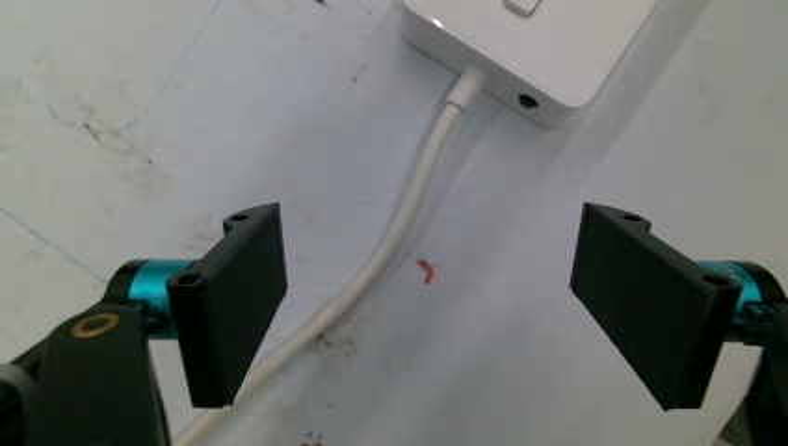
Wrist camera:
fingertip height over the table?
70 mm
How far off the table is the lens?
184 mm
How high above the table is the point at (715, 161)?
0 mm
